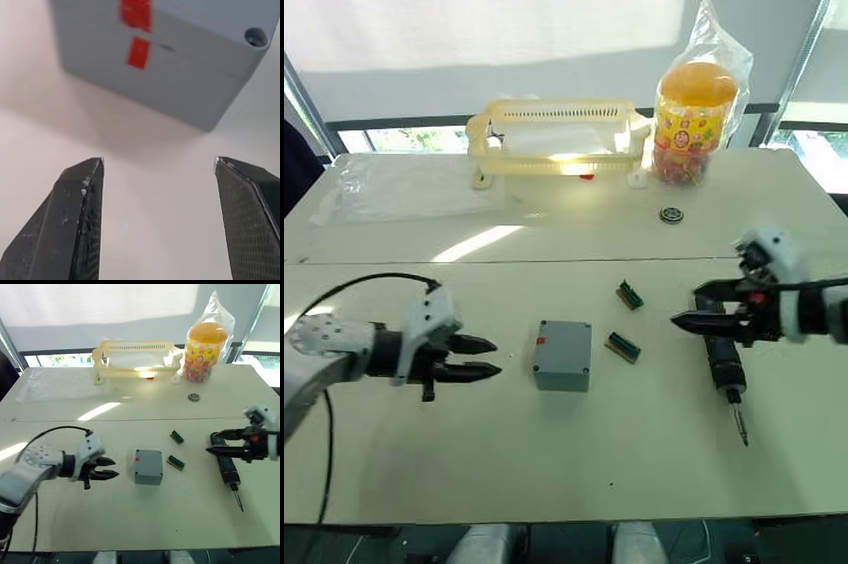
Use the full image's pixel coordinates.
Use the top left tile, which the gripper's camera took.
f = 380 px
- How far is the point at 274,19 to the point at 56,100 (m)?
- 0.096 m
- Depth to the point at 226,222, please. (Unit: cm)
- 9.6 cm
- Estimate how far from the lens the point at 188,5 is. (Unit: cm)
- 12.0 cm
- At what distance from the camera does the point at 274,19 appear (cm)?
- 12.1 cm
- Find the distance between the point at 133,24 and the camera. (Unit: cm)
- 12.6 cm
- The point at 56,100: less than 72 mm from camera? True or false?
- False
